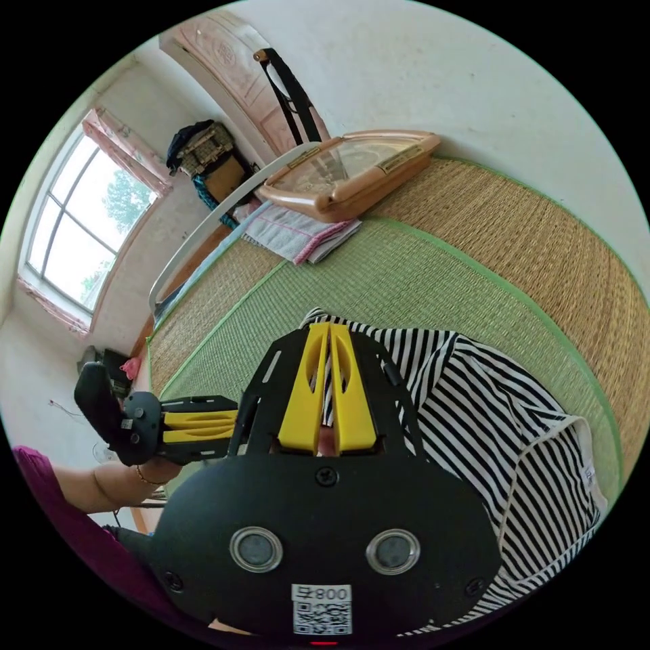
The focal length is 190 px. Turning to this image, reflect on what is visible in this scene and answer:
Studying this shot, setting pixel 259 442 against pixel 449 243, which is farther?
pixel 449 243

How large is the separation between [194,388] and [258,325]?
233 millimetres

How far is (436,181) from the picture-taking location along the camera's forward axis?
29.4 centimetres

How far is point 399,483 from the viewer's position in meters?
0.042

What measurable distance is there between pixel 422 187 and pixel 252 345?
47.0 centimetres

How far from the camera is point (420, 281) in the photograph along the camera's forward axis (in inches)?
9.42

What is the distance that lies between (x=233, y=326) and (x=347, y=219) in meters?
0.324

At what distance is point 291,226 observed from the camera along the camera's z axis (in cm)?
39.8

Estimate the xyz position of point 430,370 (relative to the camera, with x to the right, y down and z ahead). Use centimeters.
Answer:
(10.9, 4.5, 18.3)

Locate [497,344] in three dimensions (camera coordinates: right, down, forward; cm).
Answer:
(19.0, 1.8, 16.3)

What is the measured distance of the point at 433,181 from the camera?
297 mm

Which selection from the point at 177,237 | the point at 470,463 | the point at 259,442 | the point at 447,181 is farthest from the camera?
the point at 177,237

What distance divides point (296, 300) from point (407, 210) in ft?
0.888

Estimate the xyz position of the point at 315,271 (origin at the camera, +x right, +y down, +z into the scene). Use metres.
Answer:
(-0.023, -0.103, 0.336)

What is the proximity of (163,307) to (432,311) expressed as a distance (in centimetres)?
95.0

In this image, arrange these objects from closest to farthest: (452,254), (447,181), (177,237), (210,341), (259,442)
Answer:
1. (259,442)
2. (452,254)
3. (447,181)
4. (210,341)
5. (177,237)

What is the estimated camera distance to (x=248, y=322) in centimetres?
36.5

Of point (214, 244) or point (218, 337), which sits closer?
point (218, 337)

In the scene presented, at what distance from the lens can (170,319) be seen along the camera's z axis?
59.0 centimetres

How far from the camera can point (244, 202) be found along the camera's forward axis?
5.182ft

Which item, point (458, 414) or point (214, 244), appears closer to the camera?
point (458, 414)

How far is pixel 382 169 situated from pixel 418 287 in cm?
23.1

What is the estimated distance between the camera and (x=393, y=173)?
10.68 inches
